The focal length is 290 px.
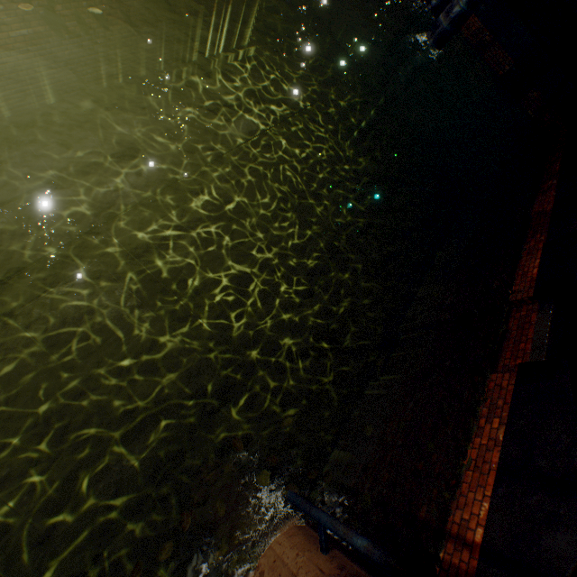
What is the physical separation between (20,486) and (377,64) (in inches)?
620

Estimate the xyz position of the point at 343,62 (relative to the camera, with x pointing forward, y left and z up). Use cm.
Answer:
(1247, -236, 976)

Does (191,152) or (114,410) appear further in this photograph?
(191,152)

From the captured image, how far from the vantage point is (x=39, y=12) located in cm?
499

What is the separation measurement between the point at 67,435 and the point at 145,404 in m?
1.38

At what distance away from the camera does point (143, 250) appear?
7.05m

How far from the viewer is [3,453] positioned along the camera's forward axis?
5.05 meters

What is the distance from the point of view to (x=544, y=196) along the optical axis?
307 inches

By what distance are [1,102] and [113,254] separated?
11.1ft

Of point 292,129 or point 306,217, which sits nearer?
point 306,217

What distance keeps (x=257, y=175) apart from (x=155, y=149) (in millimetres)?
3004

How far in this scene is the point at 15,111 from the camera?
5.89 metres

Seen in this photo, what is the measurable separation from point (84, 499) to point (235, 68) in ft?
39.8

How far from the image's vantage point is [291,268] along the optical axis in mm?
8891

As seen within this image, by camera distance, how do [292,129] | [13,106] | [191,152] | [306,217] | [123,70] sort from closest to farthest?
[13,106]
[123,70]
[191,152]
[306,217]
[292,129]

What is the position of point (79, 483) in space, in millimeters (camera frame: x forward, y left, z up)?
(5348, 3869, -3618)

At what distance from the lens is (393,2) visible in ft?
34.7

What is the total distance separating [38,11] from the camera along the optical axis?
4969 mm

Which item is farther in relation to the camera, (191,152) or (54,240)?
(191,152)

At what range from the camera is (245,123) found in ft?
31.7

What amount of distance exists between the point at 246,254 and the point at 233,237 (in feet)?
2.04

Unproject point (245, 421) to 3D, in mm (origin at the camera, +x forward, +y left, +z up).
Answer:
(6613, 982, -3048)

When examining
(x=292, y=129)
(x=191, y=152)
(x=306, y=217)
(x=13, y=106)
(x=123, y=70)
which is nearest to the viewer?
(x=13, y=106)
